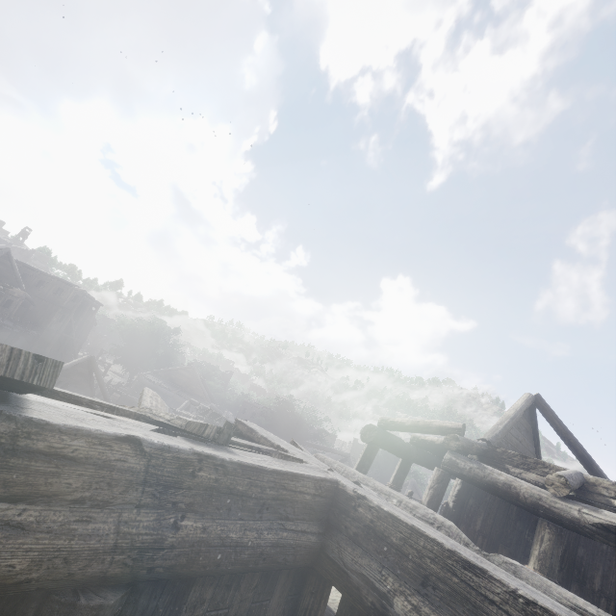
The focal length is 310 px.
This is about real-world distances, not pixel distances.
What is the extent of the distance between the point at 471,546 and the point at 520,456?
625 centimetres

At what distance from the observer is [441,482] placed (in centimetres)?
770

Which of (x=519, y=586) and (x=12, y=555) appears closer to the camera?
(x=12, y=555)

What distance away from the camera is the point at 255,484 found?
2504mm

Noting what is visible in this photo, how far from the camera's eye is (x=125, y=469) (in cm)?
185

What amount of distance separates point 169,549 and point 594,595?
9.68 m

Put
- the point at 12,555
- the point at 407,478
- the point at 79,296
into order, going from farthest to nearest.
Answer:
the point at 407,478, the point at 79,296, the point at 12,555

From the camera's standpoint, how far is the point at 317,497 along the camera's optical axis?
3082 millimetres

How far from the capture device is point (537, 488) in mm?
6578

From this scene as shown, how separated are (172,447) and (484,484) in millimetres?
7752

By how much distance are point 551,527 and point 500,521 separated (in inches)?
105

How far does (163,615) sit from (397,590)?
5.85 feet

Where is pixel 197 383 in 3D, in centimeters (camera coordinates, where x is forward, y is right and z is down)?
(4000, -1431, 981)

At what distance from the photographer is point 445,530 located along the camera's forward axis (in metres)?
4.24

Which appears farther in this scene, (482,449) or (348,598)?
(482,449)

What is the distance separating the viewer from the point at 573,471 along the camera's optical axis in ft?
24.7

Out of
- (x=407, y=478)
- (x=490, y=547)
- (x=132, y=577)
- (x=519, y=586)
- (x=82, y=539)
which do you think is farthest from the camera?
(x=407, y=478)

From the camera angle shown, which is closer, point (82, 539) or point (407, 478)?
point (82, 539)

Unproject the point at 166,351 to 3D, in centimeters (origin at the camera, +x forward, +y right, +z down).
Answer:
(5166, -2365, 734)

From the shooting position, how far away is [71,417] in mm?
1792

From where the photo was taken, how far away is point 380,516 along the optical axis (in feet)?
9.42

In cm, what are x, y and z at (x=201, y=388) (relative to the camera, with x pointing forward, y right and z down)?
(3988, -1377, 1040)

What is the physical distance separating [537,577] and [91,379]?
32.5 m
